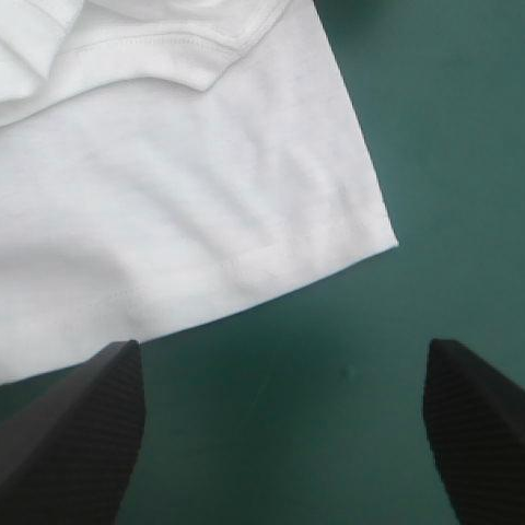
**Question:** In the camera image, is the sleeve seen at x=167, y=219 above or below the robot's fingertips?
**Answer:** above

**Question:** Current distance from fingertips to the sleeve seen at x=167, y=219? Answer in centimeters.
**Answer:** 13

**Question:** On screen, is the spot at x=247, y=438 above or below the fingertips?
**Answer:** below

